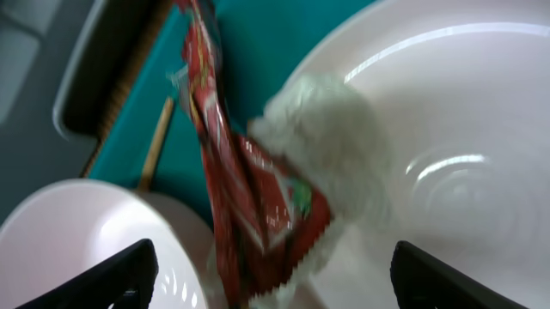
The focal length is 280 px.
1. How deep is the red wrapper relative to the fingertips, in the gripper's pointing direction, in centimeters? Roughly is fine.
1
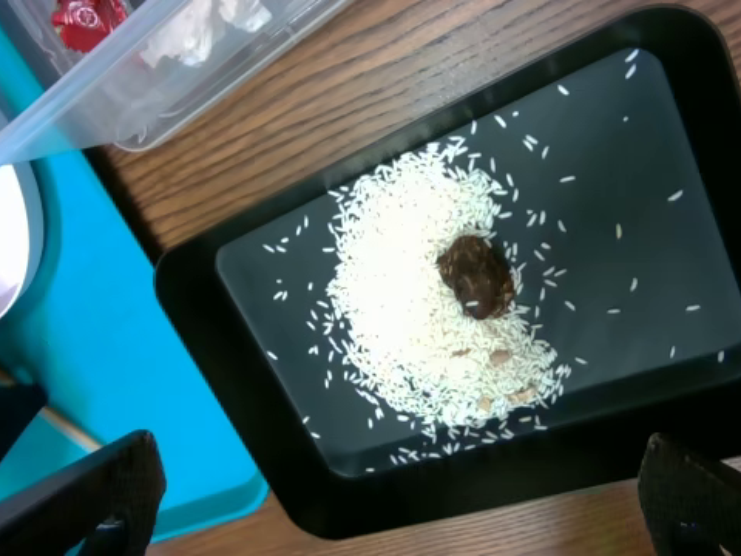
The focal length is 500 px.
2. How deep is the black tray located at (740,403) relative to the fingertips, in the gripper's pointing direction, in centimeters? Roughly is fine.
12
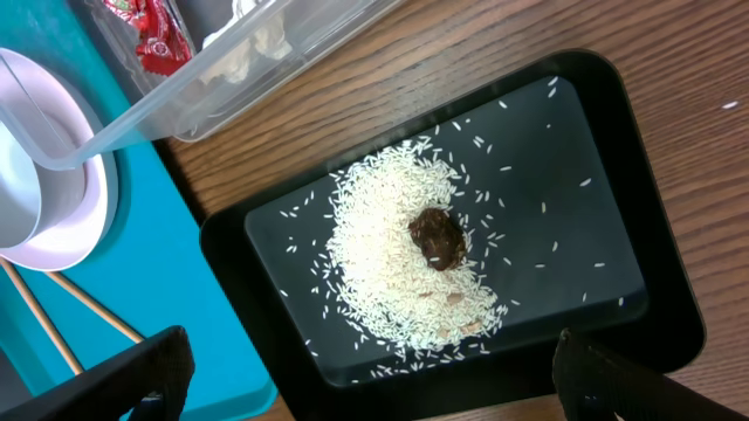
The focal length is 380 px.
3. How deep is the black tray located at (565,136) relative to the fingertips, in the gripper's pointing direction, in centimeters? Roughly is fine.
15
